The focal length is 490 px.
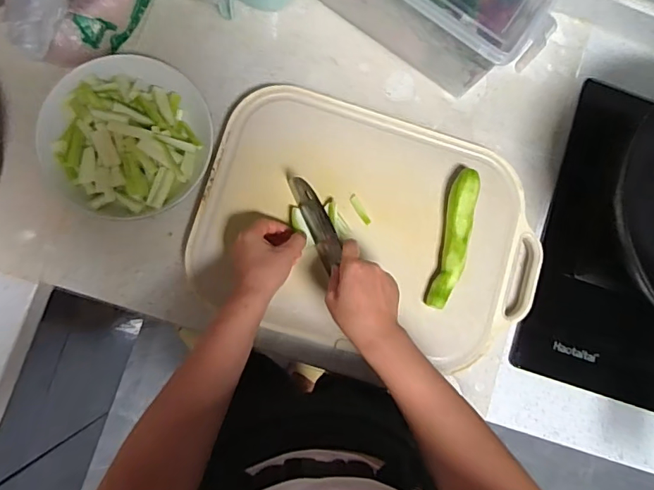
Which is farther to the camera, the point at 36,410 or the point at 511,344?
the point at 36,410

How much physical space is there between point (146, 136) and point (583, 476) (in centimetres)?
139.1

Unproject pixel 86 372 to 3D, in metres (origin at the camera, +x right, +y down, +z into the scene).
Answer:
(-0.646, 0.344, 1.322)

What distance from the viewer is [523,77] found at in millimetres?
686

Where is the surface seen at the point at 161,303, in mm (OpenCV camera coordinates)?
(-209, 73, 617)

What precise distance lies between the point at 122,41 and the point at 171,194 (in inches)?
8.62

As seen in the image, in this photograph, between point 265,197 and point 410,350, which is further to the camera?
point 265,197

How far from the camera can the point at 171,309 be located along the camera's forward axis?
0.61 meters

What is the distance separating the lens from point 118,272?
611 mm

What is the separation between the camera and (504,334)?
0.63 m

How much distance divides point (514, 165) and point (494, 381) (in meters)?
0.29

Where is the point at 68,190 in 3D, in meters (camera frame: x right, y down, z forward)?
(-0.314, -0.067, 0.600)

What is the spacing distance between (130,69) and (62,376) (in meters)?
0.98

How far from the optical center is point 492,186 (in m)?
0.64

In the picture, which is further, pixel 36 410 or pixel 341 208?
pixel 36 410

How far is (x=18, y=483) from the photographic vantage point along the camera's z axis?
48.17 inches

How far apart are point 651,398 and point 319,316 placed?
438 mm

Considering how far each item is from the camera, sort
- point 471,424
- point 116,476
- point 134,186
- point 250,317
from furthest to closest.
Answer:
1. point 134,186
2. point 250,317
3. point 471,424
4. point 116,476

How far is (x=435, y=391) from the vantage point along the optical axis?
0.45m

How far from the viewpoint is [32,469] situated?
49.13 inches

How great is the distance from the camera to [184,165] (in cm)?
59.9

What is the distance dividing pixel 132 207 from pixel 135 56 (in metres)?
0.19

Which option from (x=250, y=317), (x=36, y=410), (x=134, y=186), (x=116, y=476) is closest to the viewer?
(x=116, y=476)
